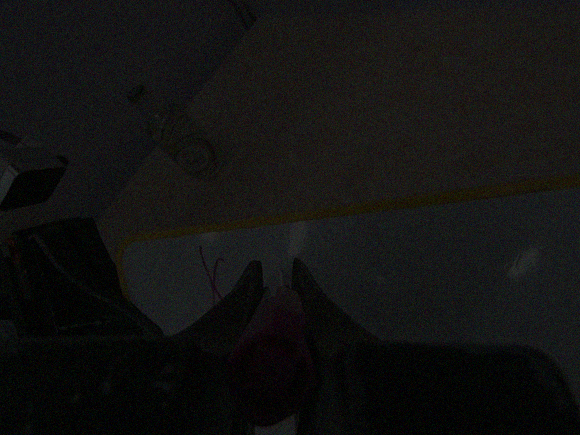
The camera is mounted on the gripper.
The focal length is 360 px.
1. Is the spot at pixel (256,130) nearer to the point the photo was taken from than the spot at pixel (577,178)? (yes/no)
no
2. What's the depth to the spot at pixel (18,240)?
~0.25 m
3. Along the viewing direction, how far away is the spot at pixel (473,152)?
~0.39 m
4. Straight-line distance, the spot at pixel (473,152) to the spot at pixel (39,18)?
~0.66 m
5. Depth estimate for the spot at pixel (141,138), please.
~0.72 m
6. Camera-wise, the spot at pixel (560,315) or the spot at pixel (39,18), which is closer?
the spot at pixel (560,315)
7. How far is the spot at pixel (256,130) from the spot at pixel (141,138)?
~0.29 m
